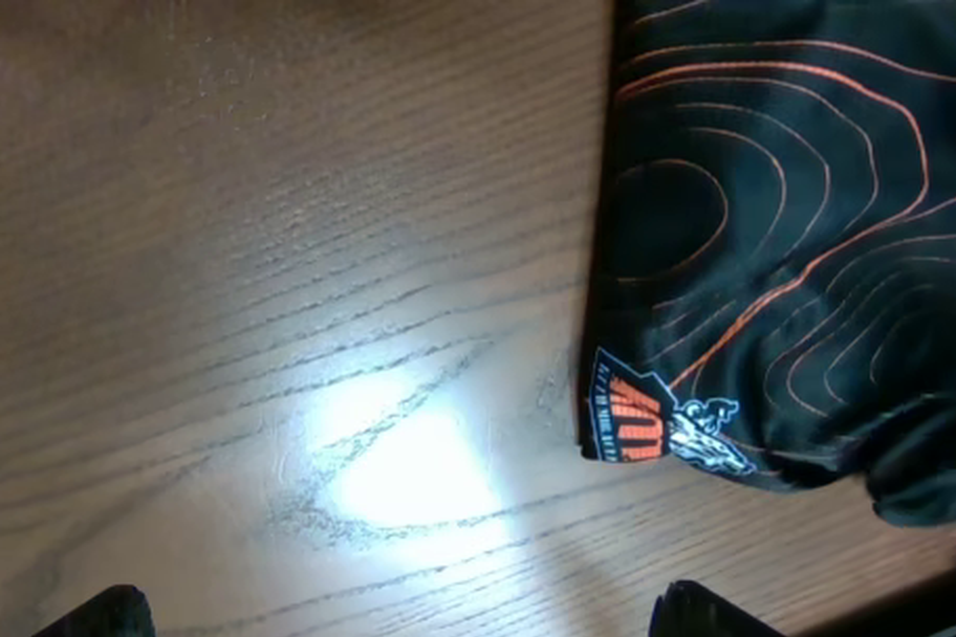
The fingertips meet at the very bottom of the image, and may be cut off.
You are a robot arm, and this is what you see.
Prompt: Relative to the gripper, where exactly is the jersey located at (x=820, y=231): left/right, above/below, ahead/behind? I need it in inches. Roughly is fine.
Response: 6 in to the right, then 1 in up, then 6 in forward

